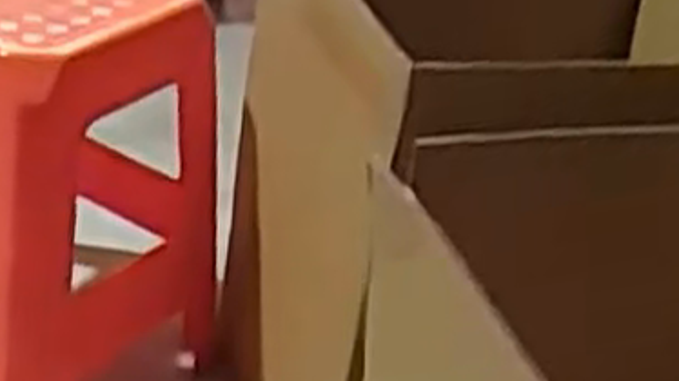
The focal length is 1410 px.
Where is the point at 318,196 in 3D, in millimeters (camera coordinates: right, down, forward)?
(-23, 7, 1537)

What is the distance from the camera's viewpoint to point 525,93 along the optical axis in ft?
3.821

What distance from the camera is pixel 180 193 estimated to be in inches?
61.31

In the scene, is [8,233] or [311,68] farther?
[311,68]

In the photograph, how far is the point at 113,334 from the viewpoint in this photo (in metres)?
1.541

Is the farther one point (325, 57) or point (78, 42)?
point (325, 57)

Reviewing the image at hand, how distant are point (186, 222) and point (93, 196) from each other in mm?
161

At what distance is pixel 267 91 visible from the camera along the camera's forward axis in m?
1.569

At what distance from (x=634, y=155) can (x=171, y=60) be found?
456 mm

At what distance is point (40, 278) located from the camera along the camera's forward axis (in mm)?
1426

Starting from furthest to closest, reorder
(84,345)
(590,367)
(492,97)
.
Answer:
(84,345) → (590,367) → (492,97)

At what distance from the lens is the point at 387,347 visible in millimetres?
1096

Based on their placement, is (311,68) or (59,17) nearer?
(59,17)

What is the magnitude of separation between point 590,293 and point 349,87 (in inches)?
16.04

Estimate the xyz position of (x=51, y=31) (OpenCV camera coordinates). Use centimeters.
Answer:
(-27.0, -15.0, 131.6)

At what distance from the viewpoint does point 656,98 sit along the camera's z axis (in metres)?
1.199

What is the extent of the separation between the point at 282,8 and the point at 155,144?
2.729 ft

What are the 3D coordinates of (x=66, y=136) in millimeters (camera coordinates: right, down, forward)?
(-277, -54, 1417)

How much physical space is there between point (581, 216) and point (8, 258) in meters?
0.582

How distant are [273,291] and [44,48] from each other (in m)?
0.421

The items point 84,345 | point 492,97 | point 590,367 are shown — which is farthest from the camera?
point 84,345

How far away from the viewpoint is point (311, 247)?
1.533m

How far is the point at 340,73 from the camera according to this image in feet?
5.048
